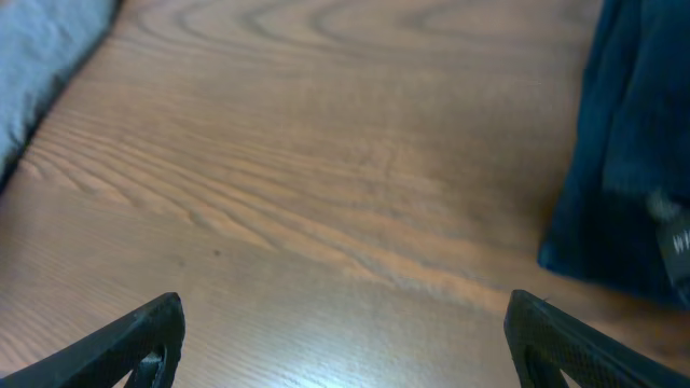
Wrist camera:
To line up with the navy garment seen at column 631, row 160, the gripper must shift right.
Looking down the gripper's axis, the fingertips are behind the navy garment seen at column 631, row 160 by 10.7 cm.
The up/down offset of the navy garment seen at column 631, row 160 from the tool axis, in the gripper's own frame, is 0.9 cm up.
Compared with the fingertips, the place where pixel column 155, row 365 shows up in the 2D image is lower.
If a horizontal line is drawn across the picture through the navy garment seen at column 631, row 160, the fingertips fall below it.
